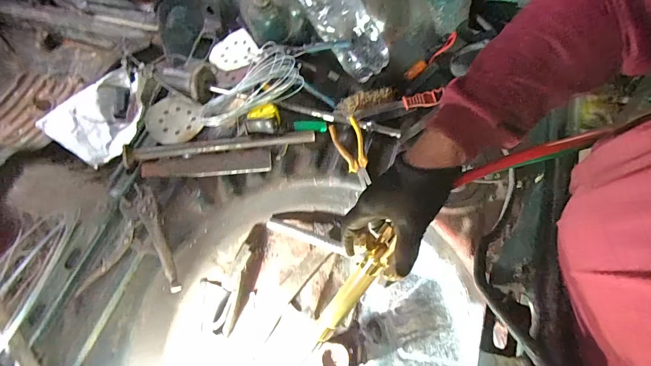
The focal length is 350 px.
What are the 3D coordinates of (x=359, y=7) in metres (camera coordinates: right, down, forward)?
(0.072, -0.370, 0.732)

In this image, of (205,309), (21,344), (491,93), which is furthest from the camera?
(205,309)

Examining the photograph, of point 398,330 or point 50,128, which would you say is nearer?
point 398,330

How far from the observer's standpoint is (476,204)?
669mm

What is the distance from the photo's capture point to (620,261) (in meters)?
0.258

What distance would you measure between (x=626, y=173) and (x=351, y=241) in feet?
0.894

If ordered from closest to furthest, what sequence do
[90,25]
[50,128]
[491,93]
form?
[491,93], [50,128], [90,25]

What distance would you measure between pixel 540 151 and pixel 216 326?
1.998 feet

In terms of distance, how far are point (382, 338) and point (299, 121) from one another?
471mm

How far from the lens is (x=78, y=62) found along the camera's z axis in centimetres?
140.6

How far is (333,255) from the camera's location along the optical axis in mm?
770

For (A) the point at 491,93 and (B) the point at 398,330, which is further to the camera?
(B) the point at 398,330

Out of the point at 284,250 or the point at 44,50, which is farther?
the point at 44,50

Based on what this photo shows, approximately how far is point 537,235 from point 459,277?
0.993 ft

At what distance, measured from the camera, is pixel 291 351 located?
686mm

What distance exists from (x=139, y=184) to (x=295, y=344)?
439mm

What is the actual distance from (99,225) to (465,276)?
0.699 m

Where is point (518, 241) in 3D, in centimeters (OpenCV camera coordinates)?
(22.2, 6.7, 39.9)

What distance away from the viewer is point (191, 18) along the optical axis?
3.095 ft

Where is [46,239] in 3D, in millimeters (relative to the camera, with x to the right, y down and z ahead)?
(-741, 150, 925)

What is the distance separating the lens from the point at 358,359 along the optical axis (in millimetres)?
665

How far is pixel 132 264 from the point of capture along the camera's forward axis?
2.059 ft

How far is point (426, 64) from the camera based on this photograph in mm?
787
